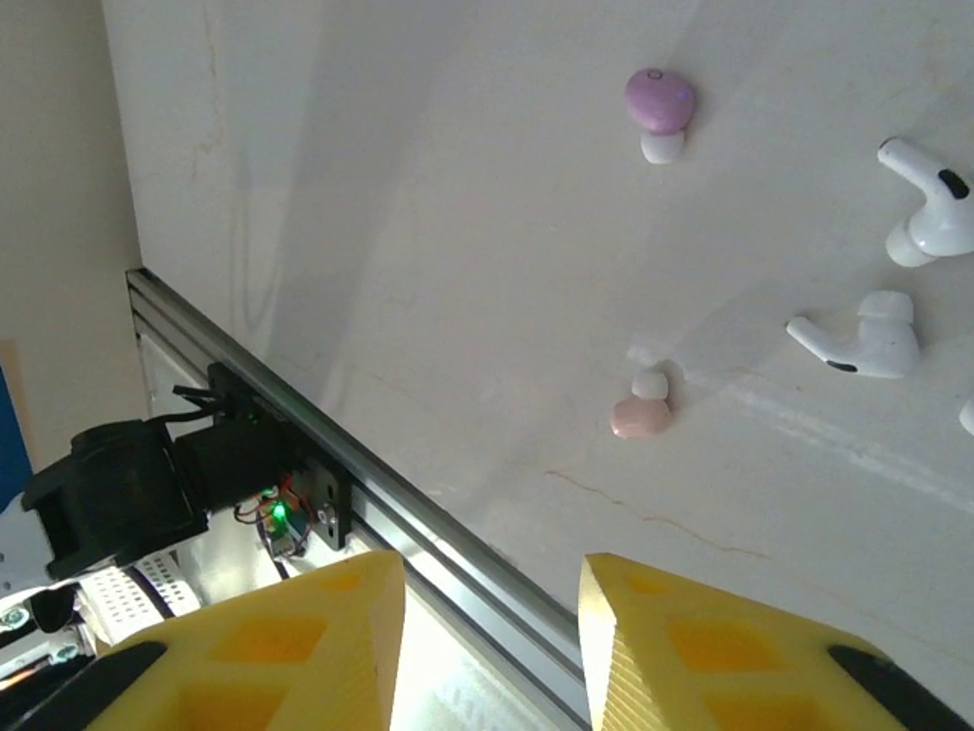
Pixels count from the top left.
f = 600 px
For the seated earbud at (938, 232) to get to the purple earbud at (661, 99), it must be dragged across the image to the left.
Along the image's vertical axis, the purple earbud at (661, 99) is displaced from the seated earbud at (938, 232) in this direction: up.
